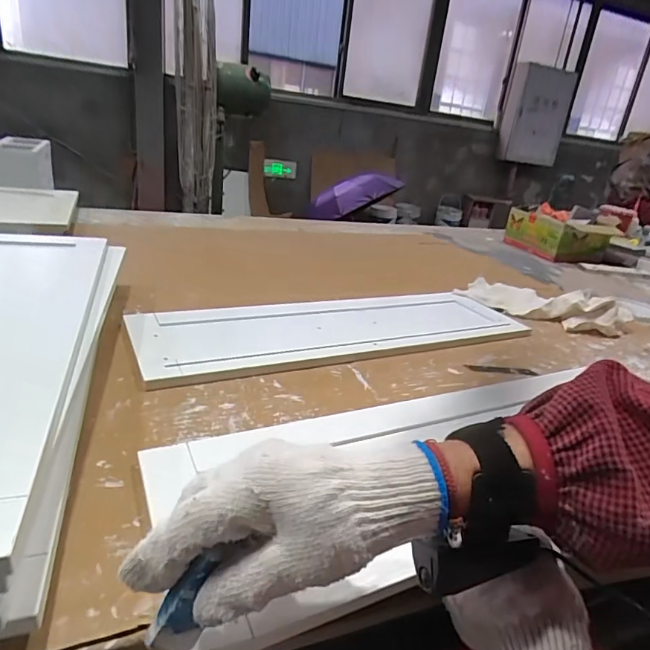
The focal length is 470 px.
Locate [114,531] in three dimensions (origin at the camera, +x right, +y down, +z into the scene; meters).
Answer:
(-0.146, 0.143, 0.327)

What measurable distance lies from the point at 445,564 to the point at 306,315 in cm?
49.2

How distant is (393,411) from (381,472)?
0.263m

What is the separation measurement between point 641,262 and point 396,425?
1.212 metres

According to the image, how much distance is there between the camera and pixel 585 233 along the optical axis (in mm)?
1351

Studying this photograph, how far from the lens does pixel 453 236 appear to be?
1.560 m

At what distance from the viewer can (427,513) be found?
8.99 inches

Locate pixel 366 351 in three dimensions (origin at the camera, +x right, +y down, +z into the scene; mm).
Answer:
(54, 35, 619)

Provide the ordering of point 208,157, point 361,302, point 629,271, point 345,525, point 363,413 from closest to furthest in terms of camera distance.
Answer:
point 345,525, point 363,413, point 361,302, point 629,271, point 208,157

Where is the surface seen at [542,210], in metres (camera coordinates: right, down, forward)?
(0.692, -0.363, 1.502)

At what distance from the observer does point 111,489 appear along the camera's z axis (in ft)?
1.185

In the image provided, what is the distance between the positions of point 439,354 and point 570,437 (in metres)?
0.425

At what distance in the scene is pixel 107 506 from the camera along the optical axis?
0.346m

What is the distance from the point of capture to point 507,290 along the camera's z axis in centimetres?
98.8

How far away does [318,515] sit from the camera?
0.213 meters

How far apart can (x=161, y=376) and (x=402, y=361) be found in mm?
309

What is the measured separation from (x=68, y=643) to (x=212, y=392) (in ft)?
0.865

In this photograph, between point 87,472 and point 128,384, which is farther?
point 128,384

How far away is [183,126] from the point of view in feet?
5.846

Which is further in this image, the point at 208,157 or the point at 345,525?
the point at 208,157

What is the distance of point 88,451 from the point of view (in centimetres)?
39.6

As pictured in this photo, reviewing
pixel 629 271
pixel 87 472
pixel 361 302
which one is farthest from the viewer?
pixel 629 271

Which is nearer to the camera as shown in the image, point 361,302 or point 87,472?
point 87,472
